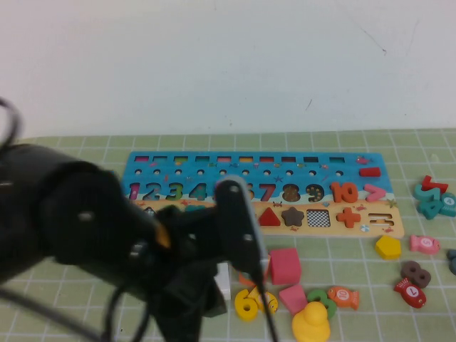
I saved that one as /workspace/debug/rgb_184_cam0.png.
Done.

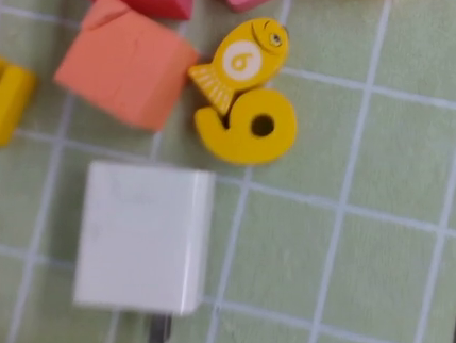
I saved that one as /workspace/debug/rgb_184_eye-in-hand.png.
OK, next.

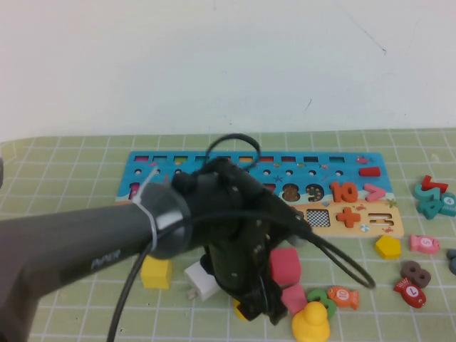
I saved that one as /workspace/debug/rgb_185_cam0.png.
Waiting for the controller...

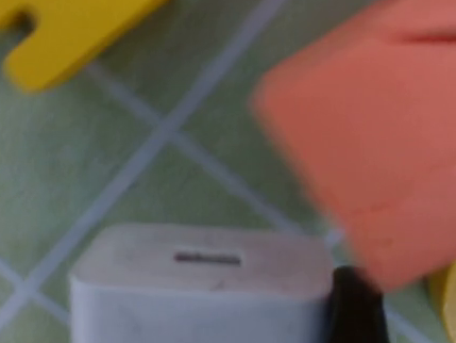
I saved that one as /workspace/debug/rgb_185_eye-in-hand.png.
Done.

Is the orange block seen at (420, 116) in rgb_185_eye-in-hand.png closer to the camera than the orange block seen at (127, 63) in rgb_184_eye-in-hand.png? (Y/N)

Y

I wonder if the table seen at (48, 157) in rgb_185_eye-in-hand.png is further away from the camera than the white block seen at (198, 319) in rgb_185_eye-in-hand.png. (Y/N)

Y

